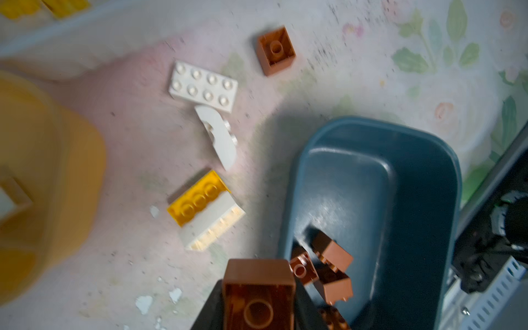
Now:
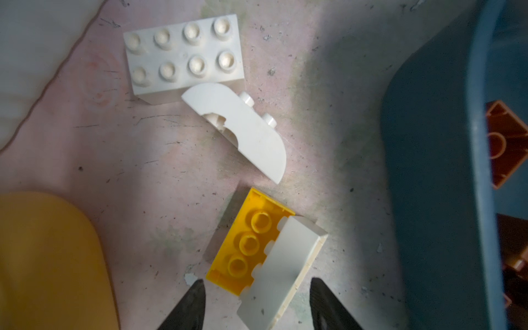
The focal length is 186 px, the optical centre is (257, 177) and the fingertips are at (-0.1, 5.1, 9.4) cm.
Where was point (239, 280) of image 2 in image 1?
[185, 218]
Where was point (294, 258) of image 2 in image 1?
[220, 213]
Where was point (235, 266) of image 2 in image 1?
[186, 210]
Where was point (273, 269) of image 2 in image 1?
[207, 216]
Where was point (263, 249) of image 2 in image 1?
[205, 206]
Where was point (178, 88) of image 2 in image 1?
[194, 101]
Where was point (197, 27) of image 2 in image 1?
[215, 78]
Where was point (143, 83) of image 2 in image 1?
[176, 89]
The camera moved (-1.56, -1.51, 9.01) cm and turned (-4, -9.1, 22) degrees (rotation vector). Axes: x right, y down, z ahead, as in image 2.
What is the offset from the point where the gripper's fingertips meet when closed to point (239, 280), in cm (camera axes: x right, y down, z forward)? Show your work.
Match in image 1: (185, 218)
Lens distortion: small
Corrected for the turn = (185, 218) rotated by (4, 9.1, -22) degrees = (234, 221)
Disparity in y = 221 - 280 = -59 px
Pixels from centre = 221 - 177 = 44 px
Depth = (focal length * move down - pixels from centre * move ahead) / disparity = (186 * (-1.51) - 44 * 9.01) / (-59) = (-280.86 - 396.44) / (-59) = -677.3 / (-59) = 11.5 cm
Right of the camera ~ -1.1 cm
Down from the camera ~ 5.9 cm
Offset = (right, down, depth) - fingertips = (-1.1, 5.9, 11.5) - (-0.1, 5.1, 9.4) = (-1.0, 0.8, 2.1) cm
Between the fingers? no
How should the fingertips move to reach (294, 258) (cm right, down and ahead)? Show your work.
Match in image 1: (220, 213)
Lens distortion: small
Corrected for the turn = (220, 213) rotated by (4, 9.1, -22) degrees = (263, 205)
Disparity in y = 205 - 258 = -53 px
Pixels from centre = 205 - 177 = 28 px
Depth = (focal length * move down - pixels from centre * move ahead) / disparity = (186 * (-1.51) - 28 * 9.01) / (-53) = (-280.86 - 252.28) / (-53) = -533.14 / (-53) = 10.1 cm
Right of the camera ~ 2.0 cm
Down from the camera ~ 4.1 cm
Offset = (right, down, depth) - fingertips = (2.0, 4.1, 10.1) - (-0.1, 5.1, 9.4) = (2.1, -1.0, 0.7) cm
Between the fingers? maybe
